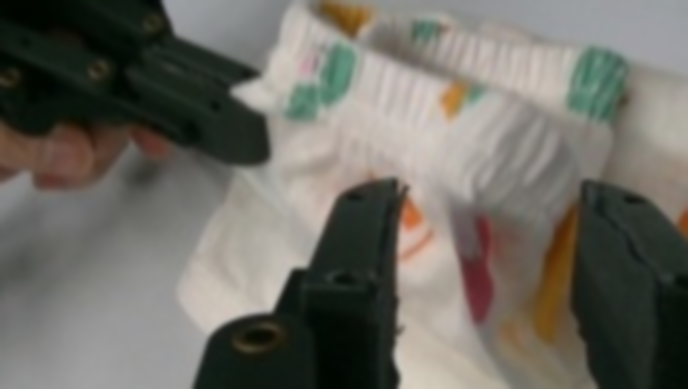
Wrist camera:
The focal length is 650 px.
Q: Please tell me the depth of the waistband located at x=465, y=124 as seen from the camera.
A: roughly 11.0 centimetres
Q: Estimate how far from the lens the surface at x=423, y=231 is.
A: roughly 12.3 centimetres
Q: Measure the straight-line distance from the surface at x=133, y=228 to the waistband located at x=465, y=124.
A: roughly 22.1 centimetres
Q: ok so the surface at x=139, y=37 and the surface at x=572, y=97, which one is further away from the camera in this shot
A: the surface at x=139, y=37
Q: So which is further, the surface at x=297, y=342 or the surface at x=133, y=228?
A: the surface at x=133, y=228
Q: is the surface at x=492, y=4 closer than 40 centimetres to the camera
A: yes
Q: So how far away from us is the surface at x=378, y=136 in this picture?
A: roughly 13.6 centimetres
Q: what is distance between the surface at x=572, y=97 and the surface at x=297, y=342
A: roughly 9.2 centimetres
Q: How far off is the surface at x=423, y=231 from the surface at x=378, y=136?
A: roughly 2.5 centimetres
